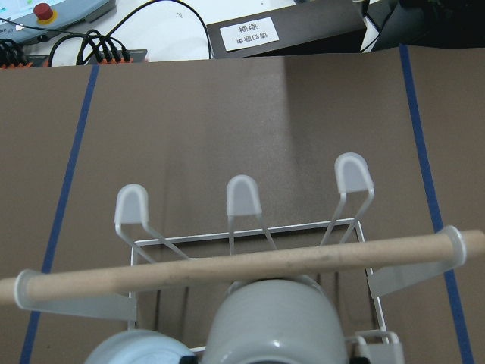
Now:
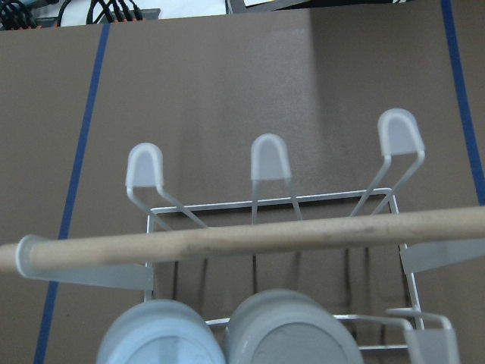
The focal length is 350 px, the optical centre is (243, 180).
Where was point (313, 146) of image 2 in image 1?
[287, 181]
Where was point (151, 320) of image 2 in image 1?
[136, 344]
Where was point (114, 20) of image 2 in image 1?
[103, 60]
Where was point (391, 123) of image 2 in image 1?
[345, 165]
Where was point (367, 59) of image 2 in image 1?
[335, 102]
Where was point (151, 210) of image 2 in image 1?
[136, 243]
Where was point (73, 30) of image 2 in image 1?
[63, 71]
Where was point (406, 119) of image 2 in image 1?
[358, 162]
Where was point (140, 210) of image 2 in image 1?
[125, 243]
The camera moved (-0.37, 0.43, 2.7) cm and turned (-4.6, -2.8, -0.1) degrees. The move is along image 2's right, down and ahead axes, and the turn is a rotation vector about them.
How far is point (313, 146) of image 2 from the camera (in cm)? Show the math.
Match in image 1: (287, 181)
Lens distortion: small
Without the rotation = (287, 181) rotated by (4.6, 2.8, 0.1) degrees = (305, 153)
Shift in x = 305 - 313 = -8 px, too small to triangulate
Estimated depth ≈ 35.1 cm
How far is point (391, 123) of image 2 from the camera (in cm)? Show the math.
Match in image 1: (345, 165)
Lens distortion: small
Without the rotation = (345, 165) rotated by (4.6, 2.8, 0.1) degrees = (365, 136)
Shift in x = 365 - 391 = -26 px
Pixels from centre = 365 - 243 = 122 px
Depth = (focal length × move right - pixels from centre × move ahead) / shift = (350 × (-0.37) - 122 × 2.7) / (-26) = (-129.5 - 329.4) / (-26) = -458.9 / (-26) = 17.6 cm
